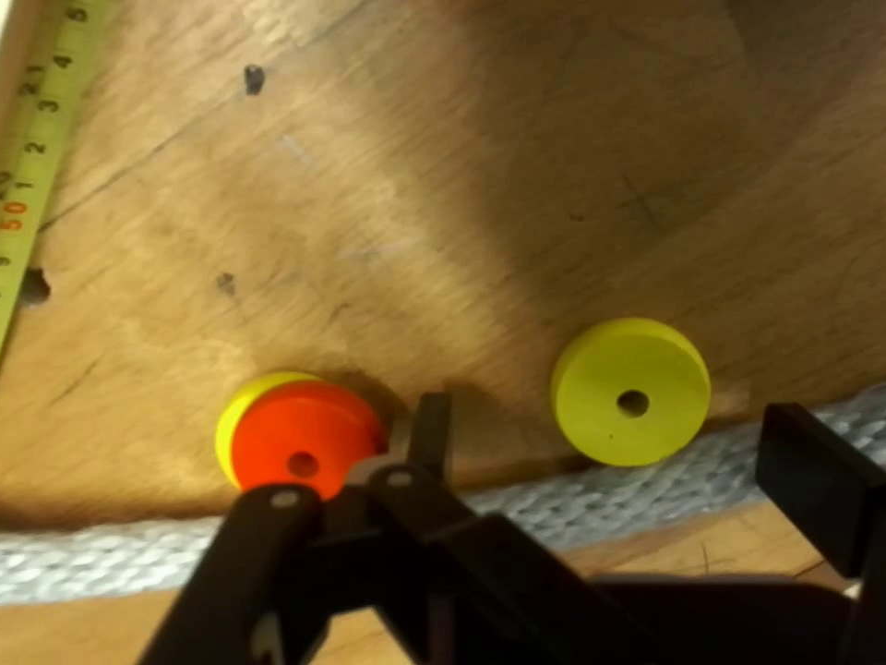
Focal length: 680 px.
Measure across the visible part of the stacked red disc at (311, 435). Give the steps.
Actual span ≈ 4.3 cm
Opposite edges: (217, 426), (388, 443)
Span in the image = √((388 − 217)² + (443 − 426)²) = 172 px
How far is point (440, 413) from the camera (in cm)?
14.5
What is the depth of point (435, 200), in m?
0.152
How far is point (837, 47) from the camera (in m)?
0.137
